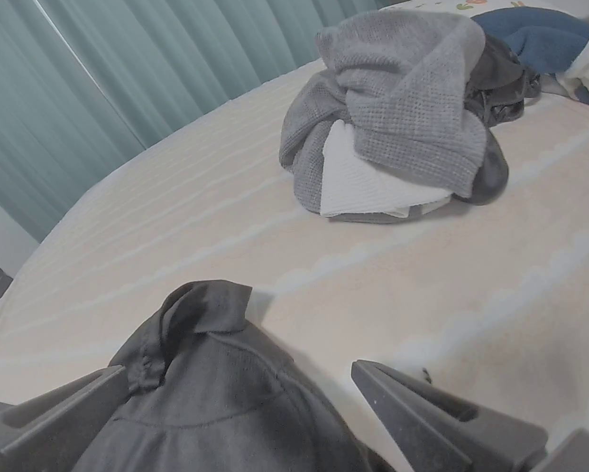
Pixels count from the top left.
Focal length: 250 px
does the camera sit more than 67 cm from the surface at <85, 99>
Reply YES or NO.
YES.

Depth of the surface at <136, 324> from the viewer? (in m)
About 0.201 m.

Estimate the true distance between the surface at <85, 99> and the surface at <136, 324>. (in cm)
About 152.5 cm.

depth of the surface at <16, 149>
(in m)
About 0.946 m.

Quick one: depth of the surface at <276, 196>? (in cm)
About 27.1 cm.

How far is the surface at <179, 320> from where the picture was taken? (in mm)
About 147 mm.

